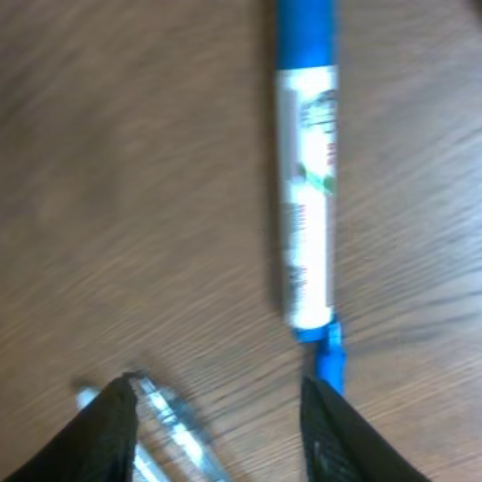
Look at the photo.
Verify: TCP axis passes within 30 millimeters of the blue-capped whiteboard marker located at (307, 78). No
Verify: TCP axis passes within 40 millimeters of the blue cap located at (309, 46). No
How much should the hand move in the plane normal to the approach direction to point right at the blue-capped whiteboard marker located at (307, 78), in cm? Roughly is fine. The gripper should go 3 centimeters right and 6 centimeters up.
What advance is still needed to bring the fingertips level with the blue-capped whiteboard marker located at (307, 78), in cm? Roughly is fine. Roughly 7 centimeters ahead of the tips.
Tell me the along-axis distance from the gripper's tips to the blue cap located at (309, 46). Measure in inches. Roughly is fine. 3 inches ahead.
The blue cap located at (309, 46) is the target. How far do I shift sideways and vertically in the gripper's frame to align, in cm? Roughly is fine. To center the blue cap located at (309, 46) on the tool axis, the gripper moves 3 centimeters right and 7 centimeters up.
